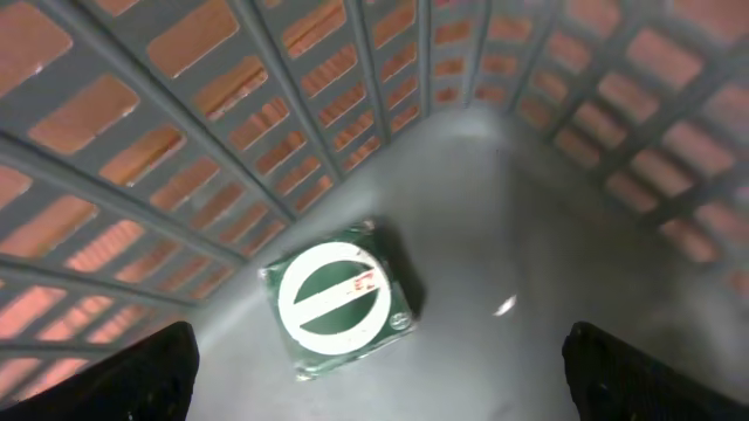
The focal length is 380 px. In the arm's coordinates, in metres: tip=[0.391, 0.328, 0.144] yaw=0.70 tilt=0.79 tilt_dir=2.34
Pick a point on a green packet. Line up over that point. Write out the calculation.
Green packet: pixel (342, 311)
Going straight down, the gripper lands at: (388, 343)
Gap right in the picture ≈ -0.023 m
Gap up in the picture ≈ 0.016 m
Picture right, in the arm's axes = (cos(yaw), sin(yaw)) = (cos(0.70), sin(0.70)) = (0.765, 0.644)
Picture up, in the arm's axes = (-sin(yaw), cos(yaw)) = (-0.644, 0.765)
Move = gap right · picture right + gap up · picture up = -0.023 · (0.765, 0.644) + 0.016 · (-0.644, 0.765) = (-0.028, -0.003) m
Goal = tip + move = (0.391, 0.328) + (-0.028, -0.003) = (0.363, 0.325) m
Distance to move = √((-0.028)² + (-0.003)²) = 0.028 m
Lined up to begin with (within 0.02 m)? 0.028 ≥ 0.02, so no
